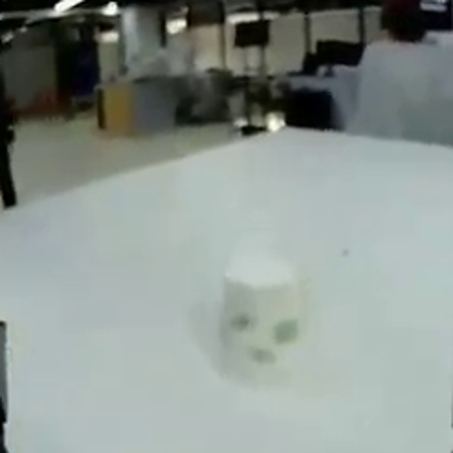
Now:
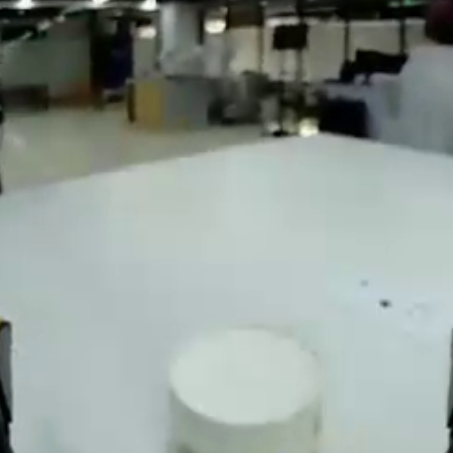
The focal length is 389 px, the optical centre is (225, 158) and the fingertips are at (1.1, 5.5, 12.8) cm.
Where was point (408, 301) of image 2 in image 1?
[381, 284]
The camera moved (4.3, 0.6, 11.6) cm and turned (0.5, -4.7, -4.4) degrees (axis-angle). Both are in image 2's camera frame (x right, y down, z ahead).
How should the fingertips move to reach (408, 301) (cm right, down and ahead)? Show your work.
Match in image 1: (381, 284)
Lens distortion: too large to triangulate
Depth by eye ≈ 27.4 cm
Right of the camera ≈ 14.7 cm
Down from the camera ≈ 11.6 cm
Offset = (right, down, depth) − fingertips = (14.7, 11.6, 27.4) − (1.1, 5.5, 12.8) = (13.6, 6.1, 14.6) cm
Between the fingers? no
